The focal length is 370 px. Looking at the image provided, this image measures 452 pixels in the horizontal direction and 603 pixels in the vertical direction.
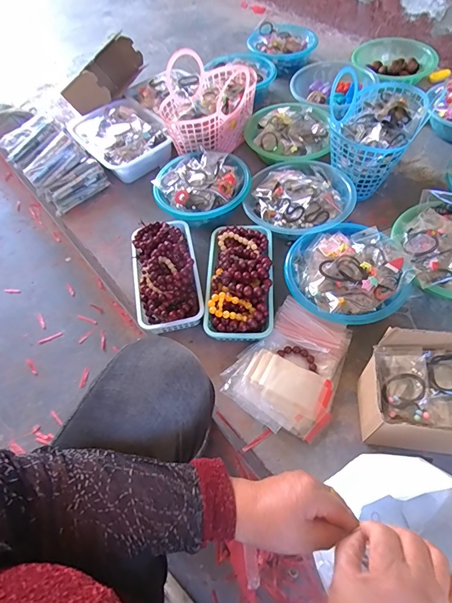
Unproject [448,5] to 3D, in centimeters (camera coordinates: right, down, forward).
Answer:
(63.4, -84.6, 106.1)

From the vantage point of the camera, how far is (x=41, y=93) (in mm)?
1270

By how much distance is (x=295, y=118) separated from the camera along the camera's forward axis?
95.0 cm

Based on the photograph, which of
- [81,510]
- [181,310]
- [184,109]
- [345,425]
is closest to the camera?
[81,510]

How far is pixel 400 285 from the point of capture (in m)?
0.661

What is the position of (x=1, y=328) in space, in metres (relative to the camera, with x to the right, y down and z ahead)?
(-0.621, 0.075, 1.026)

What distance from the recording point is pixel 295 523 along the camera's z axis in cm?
32.4

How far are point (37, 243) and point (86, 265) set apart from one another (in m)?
0.205

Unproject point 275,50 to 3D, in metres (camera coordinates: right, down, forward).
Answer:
(0.157, -0.795, 1.177)

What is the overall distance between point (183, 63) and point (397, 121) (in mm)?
709

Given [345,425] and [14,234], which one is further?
[14,234]

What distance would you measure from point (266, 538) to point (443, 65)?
4.614ft

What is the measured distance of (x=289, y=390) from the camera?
0.641 meters

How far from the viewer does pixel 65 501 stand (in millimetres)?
312

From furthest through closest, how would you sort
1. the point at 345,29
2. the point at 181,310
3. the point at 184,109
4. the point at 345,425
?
the point at 345,29
the point at 184,109
the point at 181,310
the point at 345,425

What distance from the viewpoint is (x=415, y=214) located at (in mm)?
758

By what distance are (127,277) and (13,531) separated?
0.592 m

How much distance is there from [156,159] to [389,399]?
79.9 cm

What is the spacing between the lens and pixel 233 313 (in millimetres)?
667

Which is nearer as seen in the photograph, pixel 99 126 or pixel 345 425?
pixel 345 425

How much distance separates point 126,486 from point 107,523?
30 millimetres

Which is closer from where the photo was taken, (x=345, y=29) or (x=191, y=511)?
(x=191, y=511)

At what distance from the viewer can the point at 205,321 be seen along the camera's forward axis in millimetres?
698
